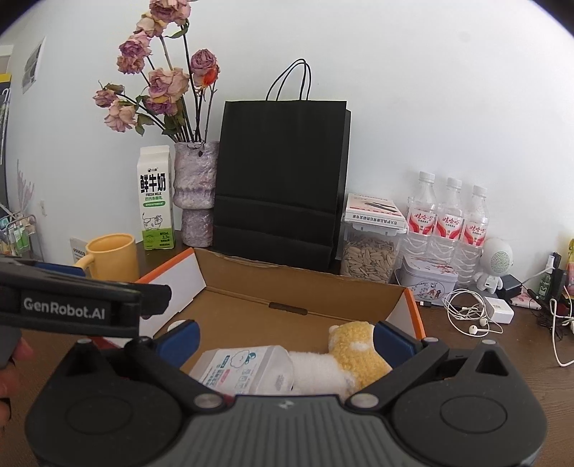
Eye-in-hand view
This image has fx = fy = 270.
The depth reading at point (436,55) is 37.7 centimeters.
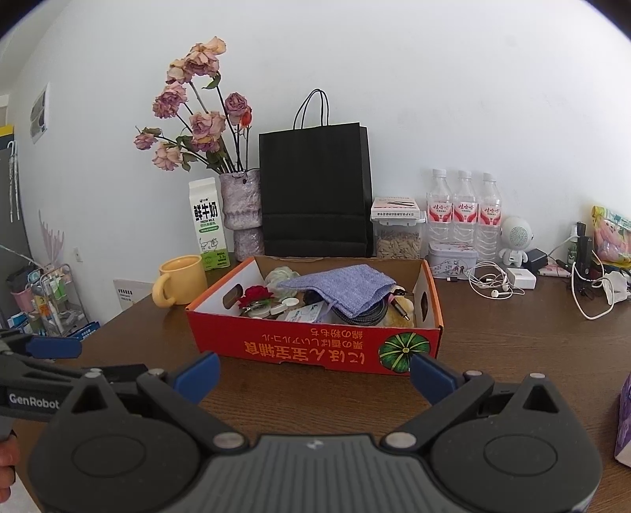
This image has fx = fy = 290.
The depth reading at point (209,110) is 72.7 centimeters.
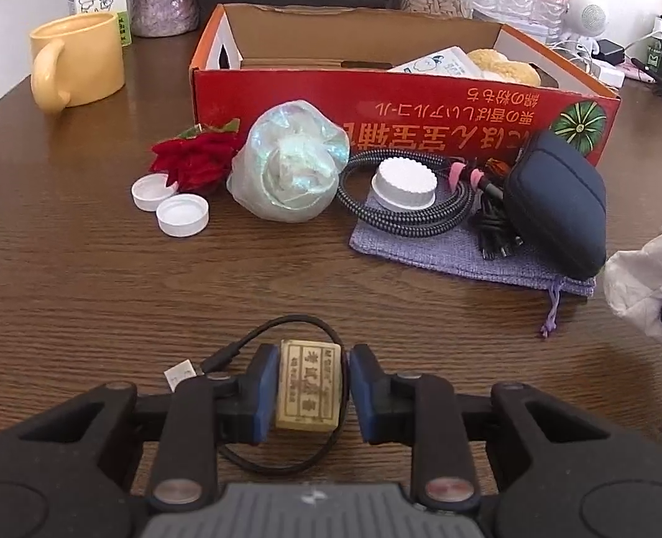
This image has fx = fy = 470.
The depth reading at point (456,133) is 30.9 centimeters.
